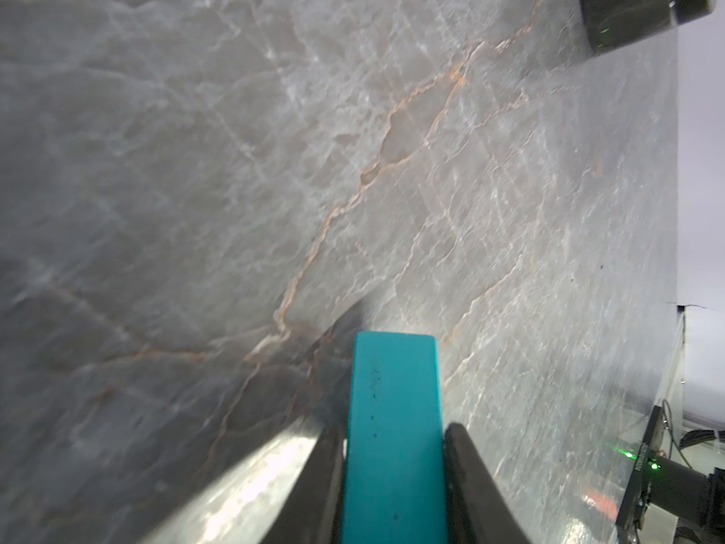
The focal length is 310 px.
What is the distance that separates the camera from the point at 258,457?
0.099 meters

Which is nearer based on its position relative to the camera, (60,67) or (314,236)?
(60,67)

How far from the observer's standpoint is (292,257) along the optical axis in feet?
0.326

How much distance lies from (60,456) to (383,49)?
139 mm

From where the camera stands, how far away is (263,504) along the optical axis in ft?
0.334

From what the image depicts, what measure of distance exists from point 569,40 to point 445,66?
0.126m

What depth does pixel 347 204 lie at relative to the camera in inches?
4.26

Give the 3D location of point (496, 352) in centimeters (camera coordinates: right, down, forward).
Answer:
(7.6, 4.2, 17.2)

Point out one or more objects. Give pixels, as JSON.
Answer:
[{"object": "teal triangle", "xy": [394, 415]}]

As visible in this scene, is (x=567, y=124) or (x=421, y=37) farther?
(x=567, y=124)

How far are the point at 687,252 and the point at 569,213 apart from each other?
1.522ft

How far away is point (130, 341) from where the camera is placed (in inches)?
3.11

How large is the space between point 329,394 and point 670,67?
50.9cm

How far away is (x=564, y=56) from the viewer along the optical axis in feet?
0.612

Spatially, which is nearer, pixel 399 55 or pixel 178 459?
pixel 178 459

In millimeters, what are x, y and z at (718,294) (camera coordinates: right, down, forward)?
(595, 36, 479)

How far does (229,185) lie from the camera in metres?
0.087

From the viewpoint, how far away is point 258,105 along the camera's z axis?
0.089 meters
